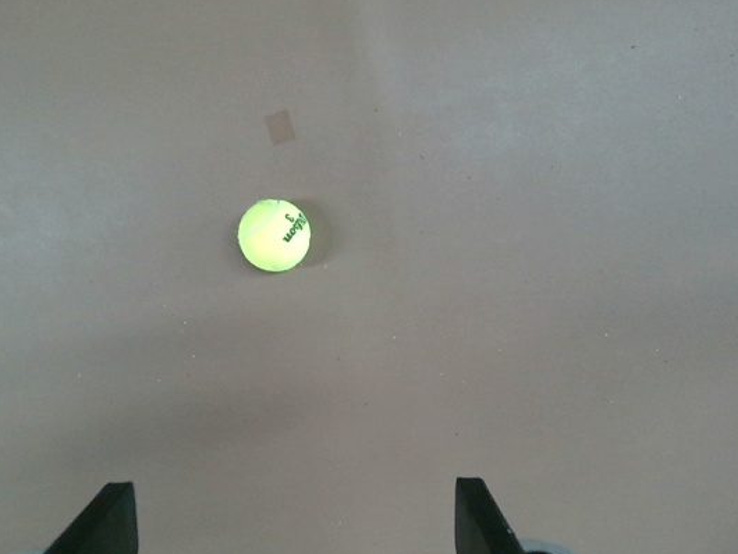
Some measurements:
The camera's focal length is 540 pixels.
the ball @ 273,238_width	6.8 centimeters
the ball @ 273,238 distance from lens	48.9 centimeters
